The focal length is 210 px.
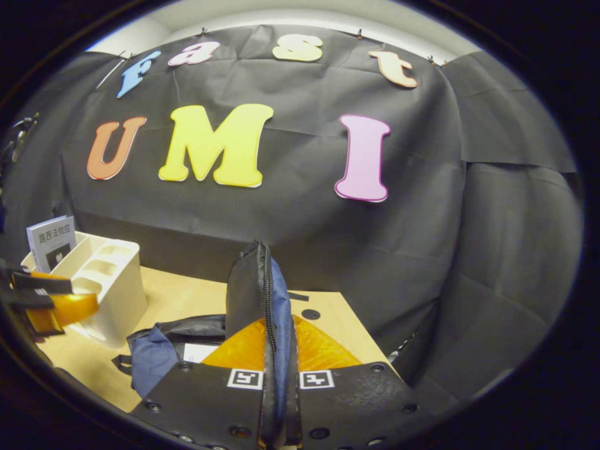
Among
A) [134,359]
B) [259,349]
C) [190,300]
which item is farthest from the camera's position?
[190,300]

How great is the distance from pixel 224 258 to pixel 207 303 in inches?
6.85

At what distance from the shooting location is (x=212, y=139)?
1.808 feet

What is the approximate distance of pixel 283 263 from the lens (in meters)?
0.629

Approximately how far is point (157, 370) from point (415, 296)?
32.21 inches

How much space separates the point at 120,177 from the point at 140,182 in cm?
10.5

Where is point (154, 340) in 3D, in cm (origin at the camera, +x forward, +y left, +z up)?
(25.4, 27.4, -24.5)

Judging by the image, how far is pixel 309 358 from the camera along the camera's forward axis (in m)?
0.078

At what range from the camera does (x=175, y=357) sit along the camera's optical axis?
0.790 ft

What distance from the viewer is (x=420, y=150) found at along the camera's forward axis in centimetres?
56.9

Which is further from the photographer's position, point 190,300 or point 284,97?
point 284,97

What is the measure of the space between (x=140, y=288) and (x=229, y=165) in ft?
1.507

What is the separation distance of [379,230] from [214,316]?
54.2 centimetres

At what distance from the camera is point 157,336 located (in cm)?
26.2

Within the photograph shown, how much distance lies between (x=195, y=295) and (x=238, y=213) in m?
0.307

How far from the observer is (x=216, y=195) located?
0.577 m

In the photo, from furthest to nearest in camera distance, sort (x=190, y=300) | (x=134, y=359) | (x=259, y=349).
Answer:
1. (x=190, y=300)
2. (x=134, y=359)
3. (x=259, y=349)

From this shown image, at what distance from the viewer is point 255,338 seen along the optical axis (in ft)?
0.318

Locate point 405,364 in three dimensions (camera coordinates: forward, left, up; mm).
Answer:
(625, -513, -688)

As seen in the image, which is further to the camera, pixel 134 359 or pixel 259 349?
pixel 134 359

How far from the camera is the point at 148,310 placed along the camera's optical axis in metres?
0.373

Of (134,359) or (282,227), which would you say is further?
(282,227)

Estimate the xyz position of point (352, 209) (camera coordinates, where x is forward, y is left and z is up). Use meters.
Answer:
(0.594, -0.155, 0.054)
